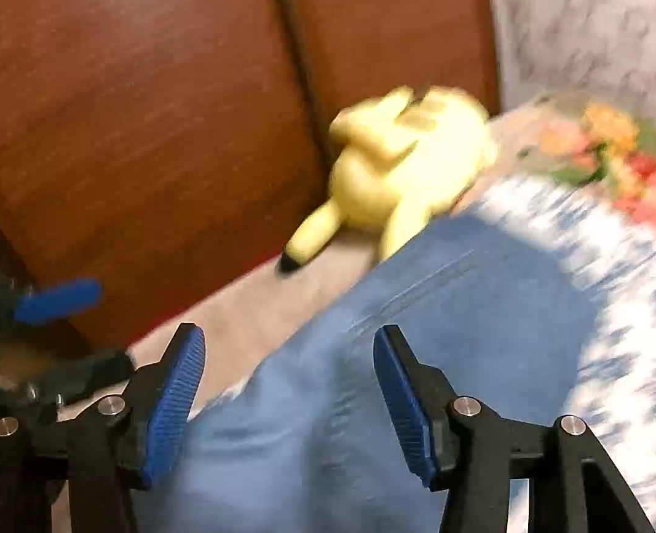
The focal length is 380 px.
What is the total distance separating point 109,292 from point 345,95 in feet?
2.17

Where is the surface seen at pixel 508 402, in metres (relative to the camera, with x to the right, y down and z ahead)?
(0.113, 0.085, 0.209)

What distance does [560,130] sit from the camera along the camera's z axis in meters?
0.88

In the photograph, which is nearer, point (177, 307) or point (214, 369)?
point (214, 369)

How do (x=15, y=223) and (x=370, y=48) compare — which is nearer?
(x=15, y=223)

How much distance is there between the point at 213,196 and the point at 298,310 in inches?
11.55

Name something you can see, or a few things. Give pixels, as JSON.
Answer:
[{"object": "pants", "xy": [323, 422]}]

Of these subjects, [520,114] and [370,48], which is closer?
[370,48]

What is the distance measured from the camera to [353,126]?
0.63 m

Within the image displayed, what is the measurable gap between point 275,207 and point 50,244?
489mm

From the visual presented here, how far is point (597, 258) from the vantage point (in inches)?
12.08

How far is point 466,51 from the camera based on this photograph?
0.96 metres

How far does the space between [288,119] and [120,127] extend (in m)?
0.35

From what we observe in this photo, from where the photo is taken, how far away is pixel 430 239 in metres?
0.30

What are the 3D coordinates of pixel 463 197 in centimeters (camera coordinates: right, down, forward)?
(27.3, -13.3, 72.8)

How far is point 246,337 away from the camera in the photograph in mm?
638

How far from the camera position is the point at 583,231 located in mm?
334

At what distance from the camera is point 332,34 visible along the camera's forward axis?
2.280 feet
